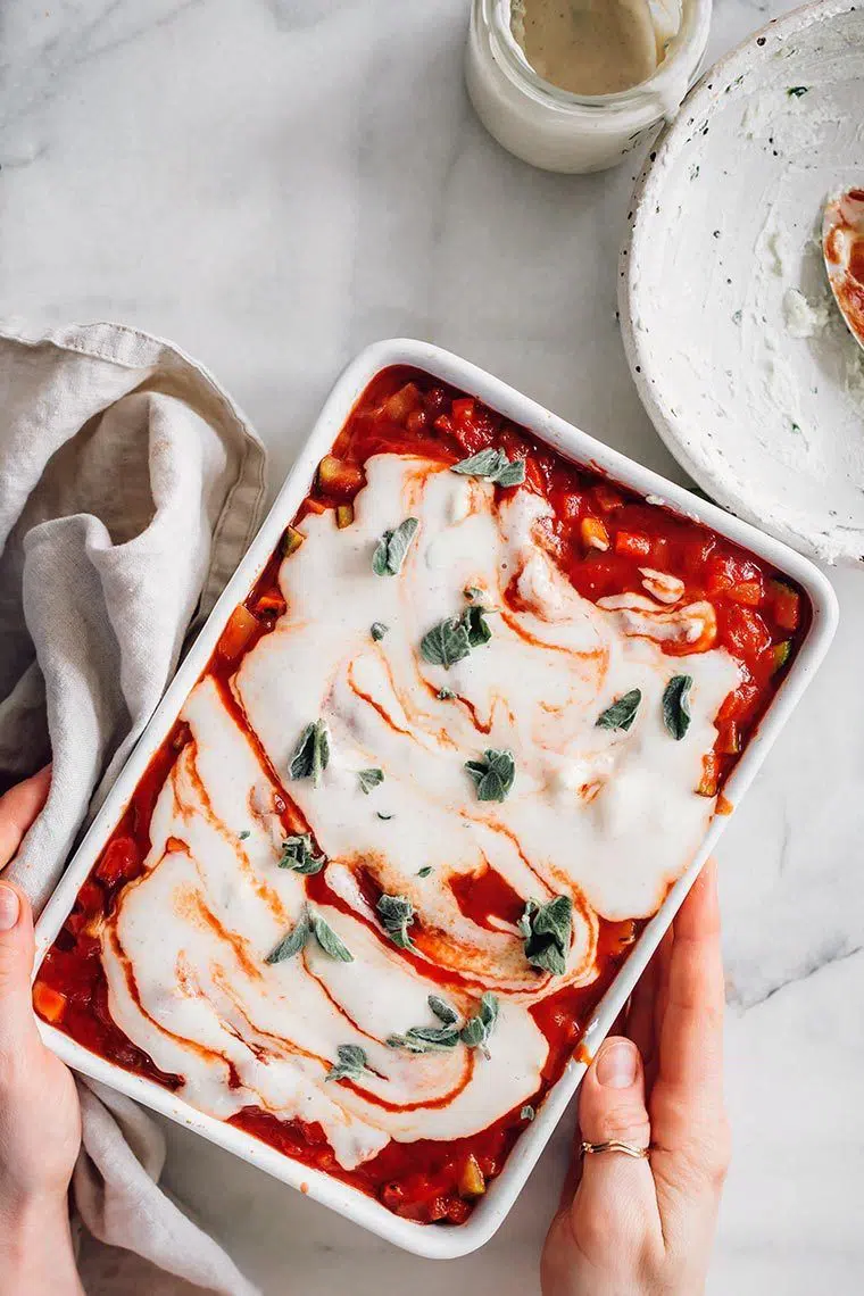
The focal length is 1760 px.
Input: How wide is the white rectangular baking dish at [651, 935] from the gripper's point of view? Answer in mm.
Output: approx. 205 mm
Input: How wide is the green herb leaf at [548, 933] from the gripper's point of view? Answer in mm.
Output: approx. 19 mm
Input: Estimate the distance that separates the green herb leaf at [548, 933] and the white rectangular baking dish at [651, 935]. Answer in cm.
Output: approx. 3.9 cm
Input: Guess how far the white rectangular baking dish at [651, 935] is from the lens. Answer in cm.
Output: approx. 65.0 cm
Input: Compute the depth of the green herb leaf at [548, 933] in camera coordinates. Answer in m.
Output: approx. 0.645 m
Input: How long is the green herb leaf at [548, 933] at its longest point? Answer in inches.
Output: approx. 1.0 in
